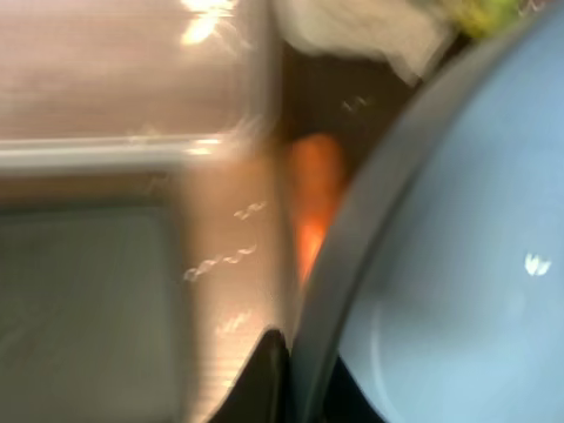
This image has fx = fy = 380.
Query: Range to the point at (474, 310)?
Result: That's 0.126 meters.
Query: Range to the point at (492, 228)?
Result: That's 0.120 meters.
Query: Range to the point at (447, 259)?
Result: That's 0.118 meters.
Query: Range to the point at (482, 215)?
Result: That's 0.118 meters.
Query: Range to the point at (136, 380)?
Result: That's 0.266 meters.
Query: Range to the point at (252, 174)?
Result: That's 0.277 meters.
